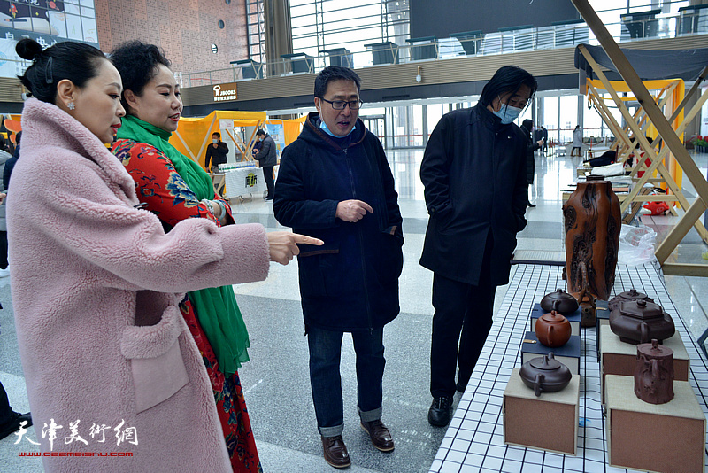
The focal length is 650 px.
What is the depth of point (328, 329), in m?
2.634
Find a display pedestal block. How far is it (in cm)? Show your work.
Location: (627, 356)
Opposite edges: (600, 354), (689, 360)
Apparent size = sqrt((689 - 600)**2 + (360 - 354)**2) = 89 px
Physical size ~ 23.9 cm
Depth = focal length * physical size / apparent size = 650 * 23.9 / 89 = 174.6 cm
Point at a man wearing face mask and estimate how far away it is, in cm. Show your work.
Location: (471, 225)
Opposite edges: (442, 424), (500, 68)
Apparent size = sqrt((500 - 442)**2 + (424 - 68)**2) = 361 px
Physical size ~ 158.9 cm
Depth = focal length * physical size / apparent size = 650 * 158.9 / 361 = 286.1 cm
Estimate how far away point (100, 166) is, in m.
1.531
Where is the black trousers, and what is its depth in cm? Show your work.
Location: (455, 321)
Opposite edges: (441, 395), (490, 236)
Apparent size = sqrt((490 - 441)**2 + (395 - 236)**2) = 166 px
Physical size ~ 76.6 cm
Depth = focal length * physical size / apparent size = 650 * 76.6 / 166 = 299.9 cm
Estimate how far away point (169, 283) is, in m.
1.472
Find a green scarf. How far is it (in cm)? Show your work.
Location: (203, 299)
Opposite edges: (135, 117), (238, 367)
Apparent size = sqrt((238 - 135)**2 + (367 - 117)**2) = 270 px
Physical size ~ 84.0 cm
Depth = focal length * physical size / apparent size = 650 * 84.0 / 270 = 202.2 cm
